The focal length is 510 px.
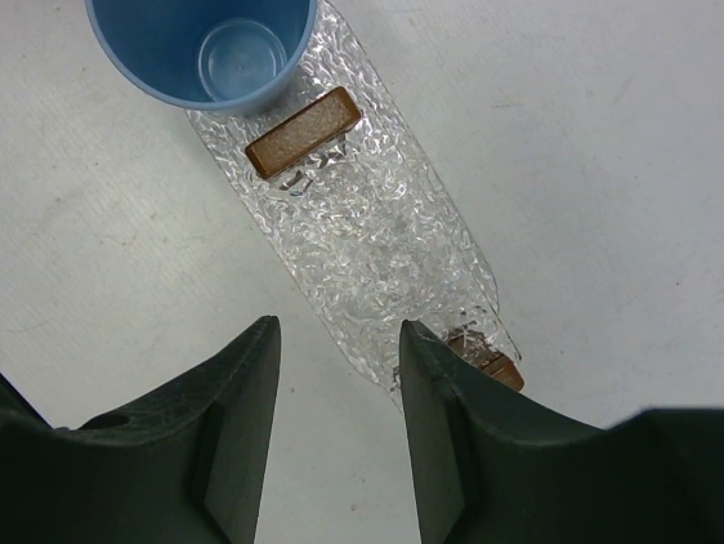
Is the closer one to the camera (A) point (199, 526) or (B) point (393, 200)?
(A) point (199, 526)

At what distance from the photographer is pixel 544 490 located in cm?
5.0

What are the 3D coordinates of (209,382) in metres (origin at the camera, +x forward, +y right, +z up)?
(0.093, -0.028, -0.020)

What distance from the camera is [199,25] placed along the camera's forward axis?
0.288 meters

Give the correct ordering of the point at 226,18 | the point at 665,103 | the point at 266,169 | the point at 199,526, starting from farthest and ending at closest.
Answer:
the point at 665,103 → the point at 226,18 → the point at 266,169 → the point at 199,526

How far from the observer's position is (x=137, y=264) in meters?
0.329

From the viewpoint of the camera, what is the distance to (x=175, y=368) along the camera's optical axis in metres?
0.343

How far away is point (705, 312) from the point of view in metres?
0.377

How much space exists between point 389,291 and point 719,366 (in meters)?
0.260

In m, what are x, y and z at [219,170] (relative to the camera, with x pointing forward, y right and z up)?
(0.325, -0.092, 0.065)

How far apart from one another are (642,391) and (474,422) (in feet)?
1.212

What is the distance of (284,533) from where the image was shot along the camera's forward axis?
371 millimetres

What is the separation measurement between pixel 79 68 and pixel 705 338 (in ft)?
1.545

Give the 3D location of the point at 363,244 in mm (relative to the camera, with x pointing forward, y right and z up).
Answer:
(339, 1, 18)

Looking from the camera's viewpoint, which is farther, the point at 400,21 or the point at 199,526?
the point at 400,21

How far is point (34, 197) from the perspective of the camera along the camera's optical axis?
315 millimetres

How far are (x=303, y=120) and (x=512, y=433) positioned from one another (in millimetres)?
211

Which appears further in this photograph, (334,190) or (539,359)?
(539,359)

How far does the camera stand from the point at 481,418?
77 millimetres

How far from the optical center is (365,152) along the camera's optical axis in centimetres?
32.9

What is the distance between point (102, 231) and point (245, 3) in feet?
0.550

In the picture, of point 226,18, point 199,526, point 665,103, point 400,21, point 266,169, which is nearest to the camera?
point 199,526

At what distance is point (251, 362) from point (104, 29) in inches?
6.24
